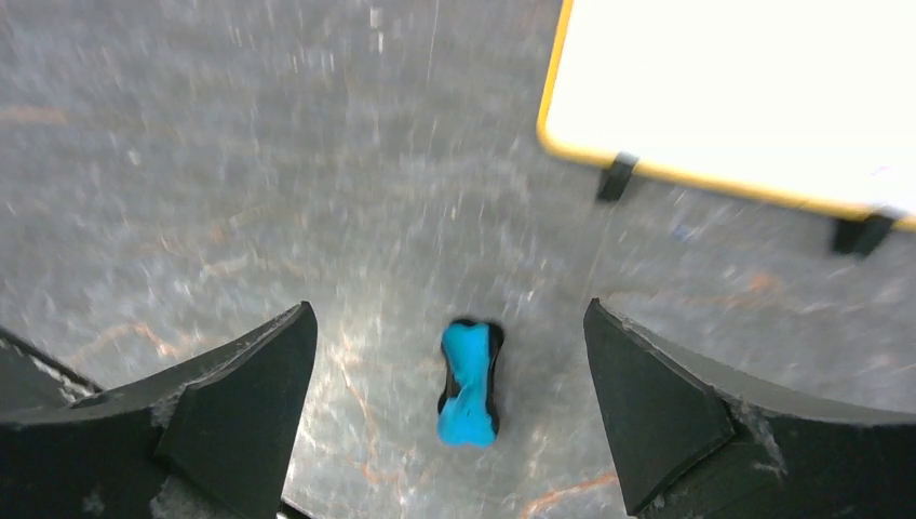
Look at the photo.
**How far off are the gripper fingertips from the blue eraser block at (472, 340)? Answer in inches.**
about 5.8 inches

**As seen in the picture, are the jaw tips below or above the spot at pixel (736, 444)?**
above

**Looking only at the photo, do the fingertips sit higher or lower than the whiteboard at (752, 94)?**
lower

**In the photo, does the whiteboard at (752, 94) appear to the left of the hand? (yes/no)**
no

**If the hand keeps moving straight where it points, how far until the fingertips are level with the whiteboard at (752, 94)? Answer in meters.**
about 0.159 meters

